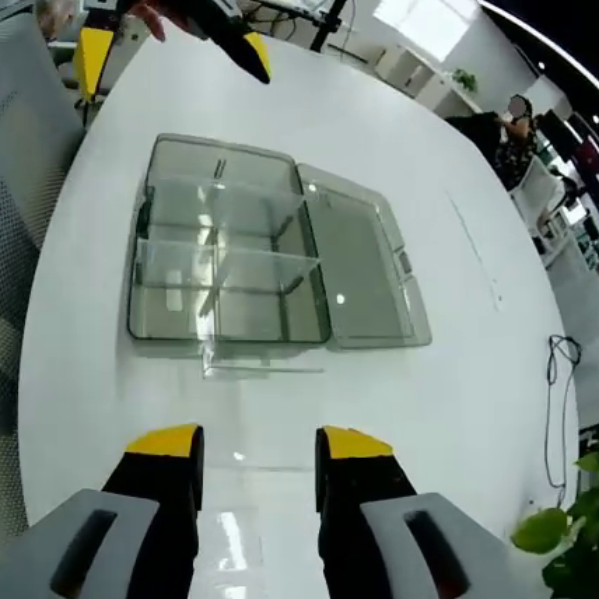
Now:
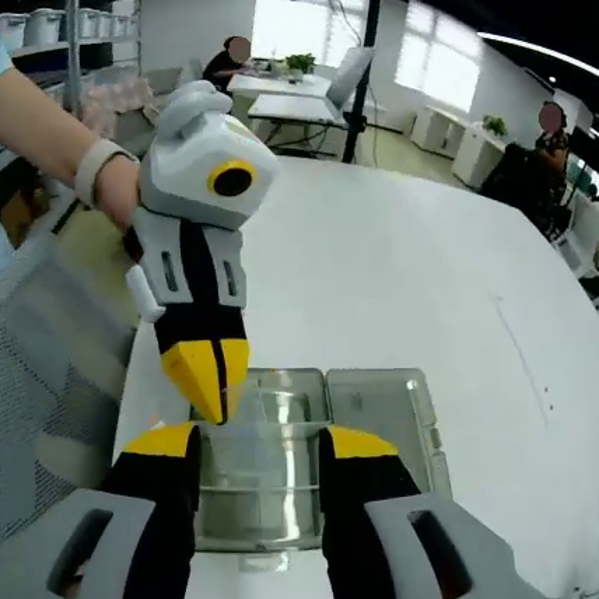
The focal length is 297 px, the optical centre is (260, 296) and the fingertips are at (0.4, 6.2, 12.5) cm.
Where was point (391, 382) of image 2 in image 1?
[358, 199]
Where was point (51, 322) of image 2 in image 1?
out of view
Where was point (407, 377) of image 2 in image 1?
[374, 200]
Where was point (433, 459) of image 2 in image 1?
[404, 285]
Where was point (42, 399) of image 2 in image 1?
out of view
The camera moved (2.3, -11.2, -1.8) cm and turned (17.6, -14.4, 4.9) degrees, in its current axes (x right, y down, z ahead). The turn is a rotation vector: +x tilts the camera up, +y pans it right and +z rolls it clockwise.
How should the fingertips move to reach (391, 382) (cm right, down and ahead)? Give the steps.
Same point in image 1: (358, 199)
Lens distortion: too large to triangulate
Depth ≈ 27.5 cm
Right of the camera ≈ 13.5 cm
Down from the camera ≈ 8.9 cm
Offset = (right, down, depth) − fingertips = (13.5, 8.9, 27.5) − (0.4, 6.2, 12.5) = (13.1, 2.7, 15.0) cm
Between the fingers? no
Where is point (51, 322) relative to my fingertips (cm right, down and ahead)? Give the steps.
Same point in image 1: out of view, so can't triangulate
Depth ≈ 23.6 cm
Right of the camera ≈ -20.3 cm
Down from the camera ≈ 2.6 cm
Offset = (right, down, depth) − fingertips = (-20.3, 2.6, 23.6) − (0.4, 6.2, 12.5) = (-20.7, -3.6, 11.1) cm
Between the fingers? no
